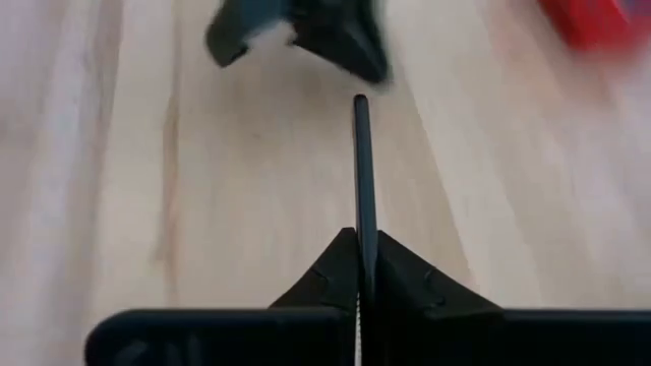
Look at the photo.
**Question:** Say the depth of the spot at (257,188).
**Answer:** Looks like 220 millimetres.

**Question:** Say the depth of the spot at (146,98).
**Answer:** Looks like 236 millimetres.

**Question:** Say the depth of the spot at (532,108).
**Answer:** Looks like 286 millimetres.

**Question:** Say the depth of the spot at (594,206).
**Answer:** Looks like 252 millimetres.

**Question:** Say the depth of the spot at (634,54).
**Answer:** Looks like 337 millimetres.

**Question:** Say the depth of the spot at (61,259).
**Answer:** Looks like 185 millimetres.

